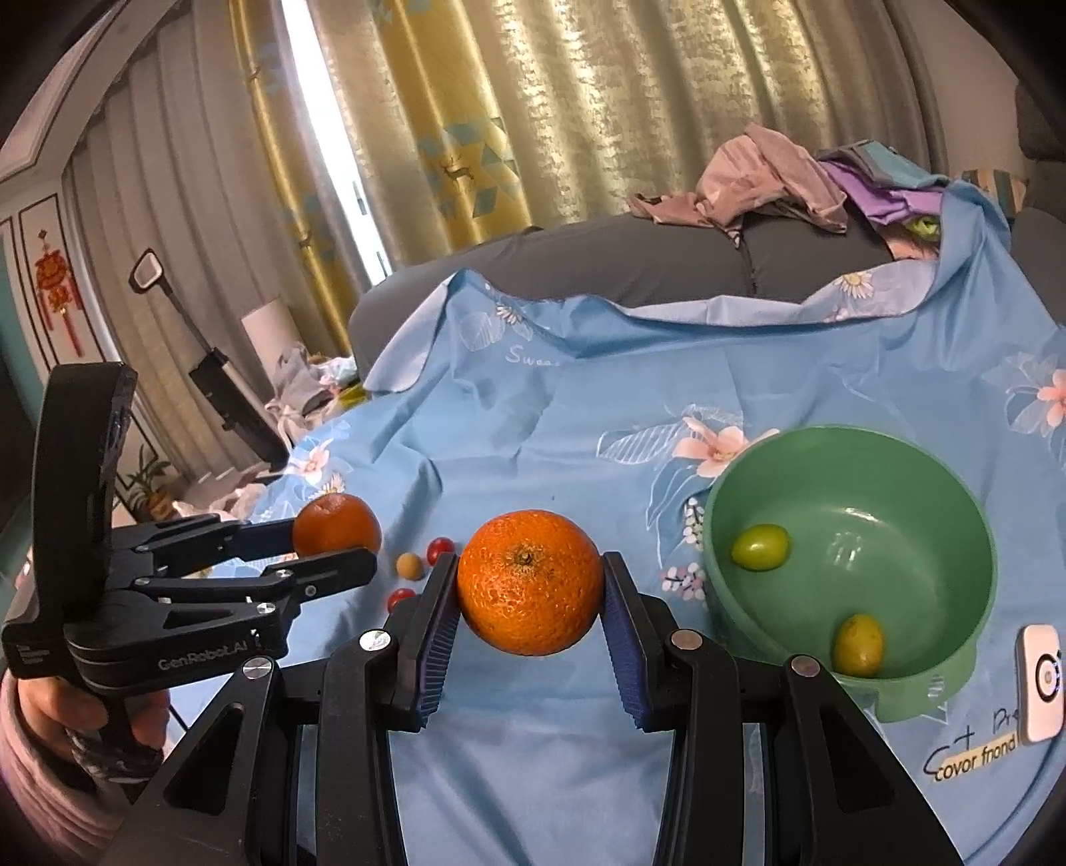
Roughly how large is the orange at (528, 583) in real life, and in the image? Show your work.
Actual size ≈ 3.9 cm
Edges: (457, 583), (603, 583)
Size in pixels = 603 - 457 = 146 px
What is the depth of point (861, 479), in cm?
24.1
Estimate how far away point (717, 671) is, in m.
0.066
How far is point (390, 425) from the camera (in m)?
0.586
